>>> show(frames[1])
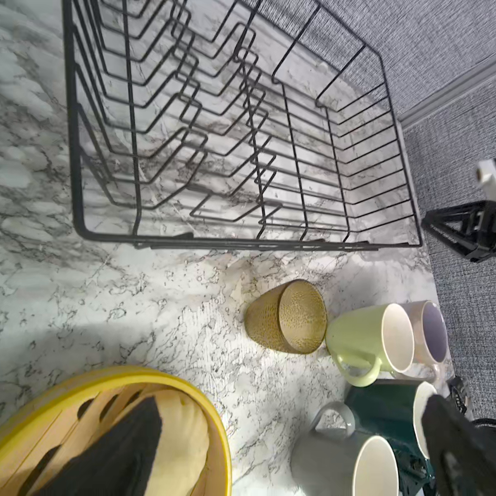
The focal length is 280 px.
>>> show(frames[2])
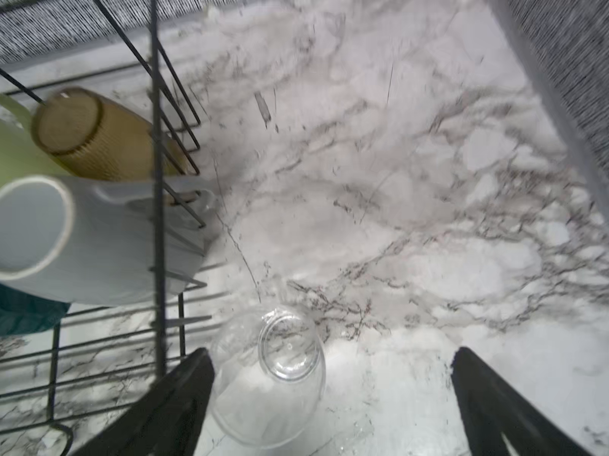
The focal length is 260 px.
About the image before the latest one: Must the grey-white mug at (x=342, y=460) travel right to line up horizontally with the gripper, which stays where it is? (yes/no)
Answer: No
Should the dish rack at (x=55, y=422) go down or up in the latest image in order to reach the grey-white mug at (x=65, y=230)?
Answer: Up
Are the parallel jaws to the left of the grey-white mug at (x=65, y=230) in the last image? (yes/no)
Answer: No
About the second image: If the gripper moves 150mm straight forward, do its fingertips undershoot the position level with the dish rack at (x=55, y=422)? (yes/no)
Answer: No
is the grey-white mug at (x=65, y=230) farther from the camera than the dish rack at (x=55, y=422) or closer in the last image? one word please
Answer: Closer
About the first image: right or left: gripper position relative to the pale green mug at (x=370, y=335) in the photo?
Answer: Left
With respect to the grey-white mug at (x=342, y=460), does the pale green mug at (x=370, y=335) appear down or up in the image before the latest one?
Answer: Up
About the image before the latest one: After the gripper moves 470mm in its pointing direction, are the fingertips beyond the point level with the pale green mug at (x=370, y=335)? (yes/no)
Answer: Yes
